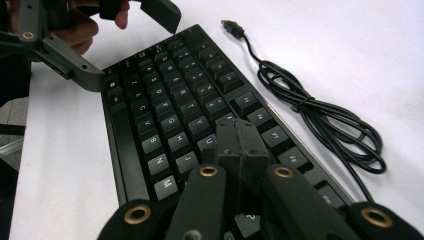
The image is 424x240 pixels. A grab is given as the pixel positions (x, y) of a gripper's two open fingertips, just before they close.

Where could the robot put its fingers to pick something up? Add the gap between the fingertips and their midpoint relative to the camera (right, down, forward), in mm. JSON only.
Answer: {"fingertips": [[253, 104], [314, 81]], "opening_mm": 58, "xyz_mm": [63, -24, 189]}

